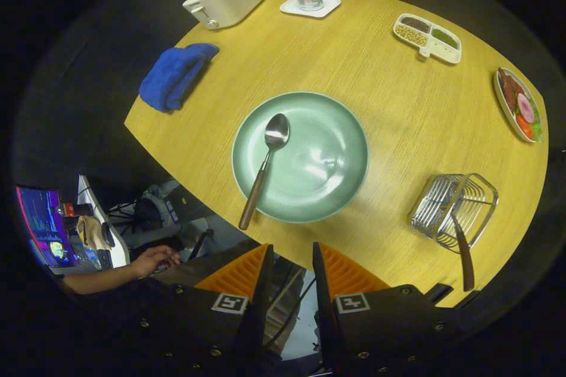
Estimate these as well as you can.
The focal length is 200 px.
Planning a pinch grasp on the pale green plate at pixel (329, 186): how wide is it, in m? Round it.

0.20m.

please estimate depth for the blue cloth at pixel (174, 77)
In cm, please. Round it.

29cm.

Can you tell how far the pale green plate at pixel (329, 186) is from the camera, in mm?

283mm.

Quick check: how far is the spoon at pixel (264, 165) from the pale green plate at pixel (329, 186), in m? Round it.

0.10m.

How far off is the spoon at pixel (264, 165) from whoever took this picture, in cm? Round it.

29cm.

